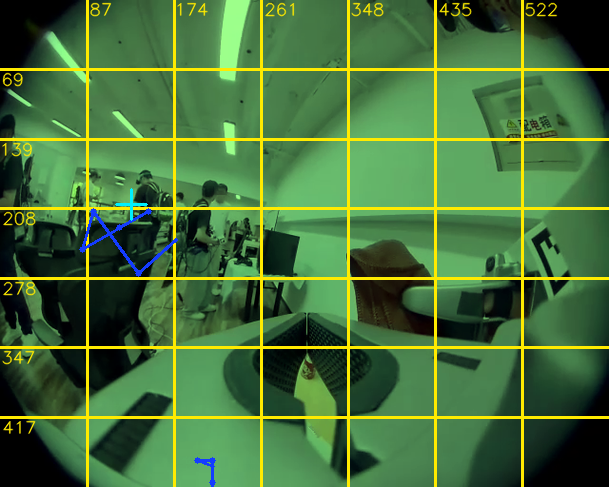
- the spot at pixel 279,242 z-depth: 1.6 m
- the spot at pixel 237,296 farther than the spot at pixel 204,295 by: 0.9 m
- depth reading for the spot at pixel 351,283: 1.2 m
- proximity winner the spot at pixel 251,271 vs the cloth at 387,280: the cloth at 387,280
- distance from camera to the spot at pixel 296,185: 2.7 m
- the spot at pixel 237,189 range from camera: 4.2 m
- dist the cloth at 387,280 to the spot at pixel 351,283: 1.2 m
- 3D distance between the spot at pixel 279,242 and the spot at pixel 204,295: 1.1 m
